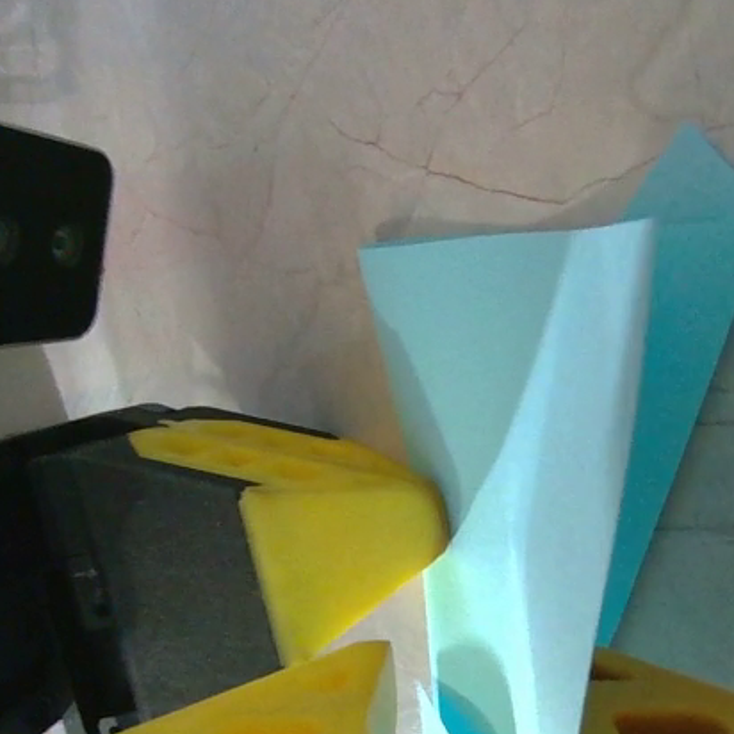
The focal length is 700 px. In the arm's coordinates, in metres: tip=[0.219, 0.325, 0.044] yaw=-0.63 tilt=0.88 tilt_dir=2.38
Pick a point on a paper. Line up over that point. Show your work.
Paper: at (549, 448)
Going straight down, the gripper lands at: (603, 594)
Error right in the picture ≈ -0.013 m
Error up in the picture ≈ 0.021 m
Picture right, in the arm's axes = (cos(yaw), sin(yaw)) = (cos(-0.63), sin(-0.63)) = (0.808, -0.589)
Picture up, in the arm's axes = (-sin(yaw), cos(yaw)) = (0.589, 0.808)
Move = error right × picture right + error up × picture up = -0.013 × (0.808, -0.589) + 0.021 × (0.589, 0.808) = (0.002, 0.025) m
New position = tip + move = (0.219, 0.325) + (0.002, 0.025) = (0.221, 0.350) m
Length of the move = √(0.002² + 0.025²) = 0.025 m
Lined up before moving (within 0.02 m)? 0.025 ≥ 0.02, so no
